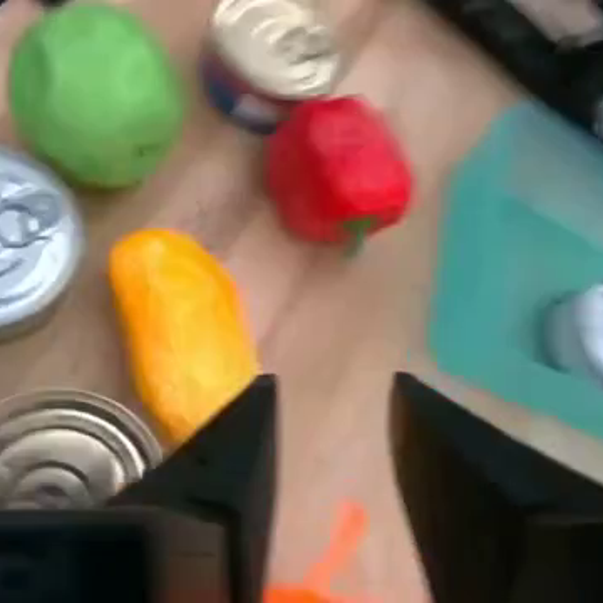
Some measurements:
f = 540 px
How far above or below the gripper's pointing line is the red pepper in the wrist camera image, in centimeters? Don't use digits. Up two centimetres
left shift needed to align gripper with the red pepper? No
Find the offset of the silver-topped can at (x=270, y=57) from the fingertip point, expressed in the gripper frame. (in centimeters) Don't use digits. Left two centimetres; up eight centimetres; forward twenty-four centimetres
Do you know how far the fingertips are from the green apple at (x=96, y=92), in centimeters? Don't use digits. Eighteen centimetres
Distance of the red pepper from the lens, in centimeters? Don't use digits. Twenty-eight centimetres
